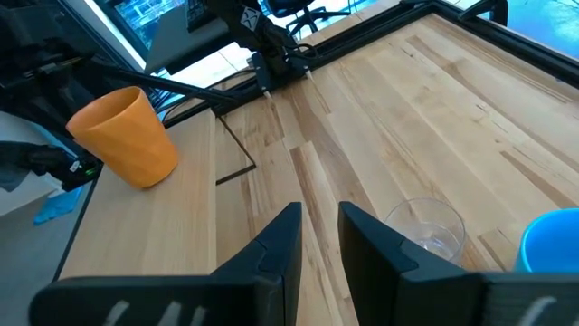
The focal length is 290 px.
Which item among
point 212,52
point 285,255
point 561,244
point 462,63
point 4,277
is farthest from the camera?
point 4,277

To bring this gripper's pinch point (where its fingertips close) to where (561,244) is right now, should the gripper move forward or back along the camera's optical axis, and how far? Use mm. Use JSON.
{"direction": "forward", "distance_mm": 143}

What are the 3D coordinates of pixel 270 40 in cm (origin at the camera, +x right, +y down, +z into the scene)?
(-4.9, -26.0, 61.4)

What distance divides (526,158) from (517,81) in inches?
5.87

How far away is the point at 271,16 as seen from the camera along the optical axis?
2.173 feet

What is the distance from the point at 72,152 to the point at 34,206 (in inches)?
106.64

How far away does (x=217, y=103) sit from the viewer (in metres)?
0.701

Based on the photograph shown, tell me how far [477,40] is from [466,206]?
358 mm

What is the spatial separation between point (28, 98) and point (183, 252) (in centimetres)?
23.1

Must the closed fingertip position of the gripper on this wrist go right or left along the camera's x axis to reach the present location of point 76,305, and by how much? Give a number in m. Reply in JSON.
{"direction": "left", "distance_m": 0.037}

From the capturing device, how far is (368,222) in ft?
0.282

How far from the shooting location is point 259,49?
2.082 ft

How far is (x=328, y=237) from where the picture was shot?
1.308 feet

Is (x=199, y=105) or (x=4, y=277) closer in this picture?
(x=199, y=105)

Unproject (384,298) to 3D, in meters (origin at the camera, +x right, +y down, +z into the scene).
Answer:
(0.020, 0.030, 0.065)

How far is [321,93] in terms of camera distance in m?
0.614

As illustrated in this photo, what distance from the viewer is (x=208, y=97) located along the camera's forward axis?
679 mm

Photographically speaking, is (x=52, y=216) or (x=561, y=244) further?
(x=52, y=216)

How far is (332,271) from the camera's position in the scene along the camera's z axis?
367 mm

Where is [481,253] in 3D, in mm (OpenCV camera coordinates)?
(203, 96, 315)

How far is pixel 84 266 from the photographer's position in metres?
0.325

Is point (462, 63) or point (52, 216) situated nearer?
point (462, 63)

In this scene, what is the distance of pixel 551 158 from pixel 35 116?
1.957ft

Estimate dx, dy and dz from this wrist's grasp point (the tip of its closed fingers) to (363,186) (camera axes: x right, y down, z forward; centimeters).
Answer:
(9.0, 1.4, 31.9)

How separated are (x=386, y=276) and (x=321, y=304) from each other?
0.315 m

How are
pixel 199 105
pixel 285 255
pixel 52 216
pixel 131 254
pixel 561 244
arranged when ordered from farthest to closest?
pixel 52 216 > pixel 199 105 > pixel 131 254 > pixel 561 244 > pixel 285 255

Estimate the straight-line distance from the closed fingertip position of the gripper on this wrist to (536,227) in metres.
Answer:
0.223
